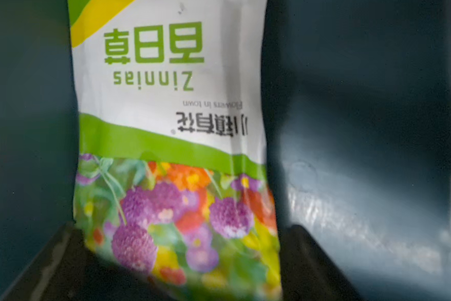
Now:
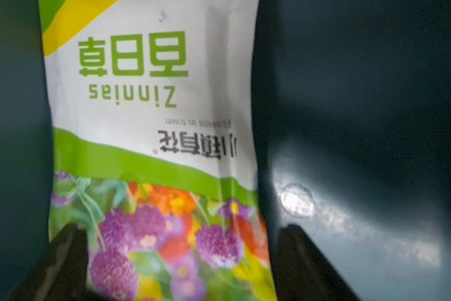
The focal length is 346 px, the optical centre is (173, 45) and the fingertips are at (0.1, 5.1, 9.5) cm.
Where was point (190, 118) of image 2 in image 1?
[205, 100]
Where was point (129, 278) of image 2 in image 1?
[147, 249]
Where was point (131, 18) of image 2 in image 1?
[153, 10]
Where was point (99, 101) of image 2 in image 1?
[122, 86]
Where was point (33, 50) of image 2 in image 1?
[61, 42]
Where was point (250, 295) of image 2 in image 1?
[259, 262]
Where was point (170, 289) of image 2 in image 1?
[186, 258]
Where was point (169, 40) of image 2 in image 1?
[187, 30]
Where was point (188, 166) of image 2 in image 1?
[203, 144]
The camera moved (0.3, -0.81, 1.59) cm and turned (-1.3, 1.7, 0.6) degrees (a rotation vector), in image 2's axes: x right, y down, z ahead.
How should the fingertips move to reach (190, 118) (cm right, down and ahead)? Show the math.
Match in image 1: (205, 100)
Lens distortion: small
Without the rotation = (205, 100) rotated by (1.3, -1.7, -0.6) degrees = (195, 92)
Shift in y = 92 - 118 = -26 px
Pixels from centre = 92 - 45 = 47 px
Depth = (focal length * move down - pixels from centre * move ahead) / shift = (346 * (-0.81) - 47 * 1.59) / (-26) = (-280.26 - 74.73) / (-26) = -354.99 / (-26) = 13.7 cm
Right of the camera ≈ 0.7 cm
Down from the camera ≈ 2.7 cm
Offset = (right, down, depth) - fingertips = (0.7, 2.7, 13.7) - (0.1, 5.1, 9.5) = (0.6, -2.4, 4.2) cm
Between the fingers? no
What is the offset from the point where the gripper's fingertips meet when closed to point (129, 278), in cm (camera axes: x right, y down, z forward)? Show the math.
Match in image 1: (147, 249)
Lens distortion: small
Without the rotation = (147, 249) rotated by (1.3, -1.7, -0.6) degrees = (139, 239)
Shift in y = 239 - 278 = -39 px
Pixels from centre = 239 - 45 = 194 px
Depth = (focal length * move down - pixels from centre * move ahead) / shift = (346 * (-0.81) - 194 * 1.59) / (-39) = (-280.26 - 308.46) / (-39) = -588.72 / (-39) = 15.1 cm
Right of the camera ≈ -1.9 cm
Down from the camera ≈ 9.5 cm
Offset = (right, down, depth) - fingertips = (-1.9, 9.5, 15.1) - (0.1, 5.1, 9.5) = (-2.0, 4.4, 5.6) cm
Between the fingers? no
